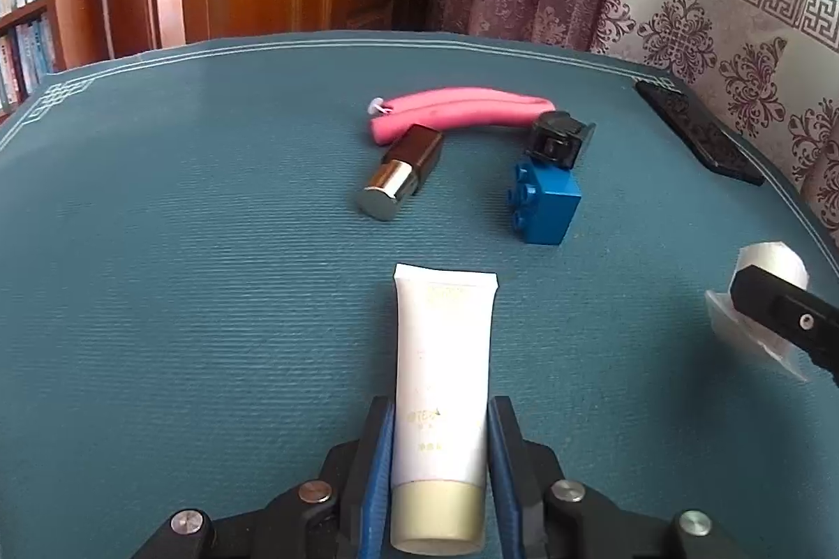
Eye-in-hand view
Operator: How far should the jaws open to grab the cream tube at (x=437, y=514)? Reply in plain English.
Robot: The cream tube at (x=437, y=514) measures 0.023 m across.
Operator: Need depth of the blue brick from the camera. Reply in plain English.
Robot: In this image, the depth of the blue brick is roughly 0.173 m.
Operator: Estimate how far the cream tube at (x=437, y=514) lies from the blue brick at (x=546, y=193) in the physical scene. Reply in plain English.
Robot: The blue brick at (x=546, y=193) and the cream tube at (x=437, y=514) sit about 0.133 m from each other.
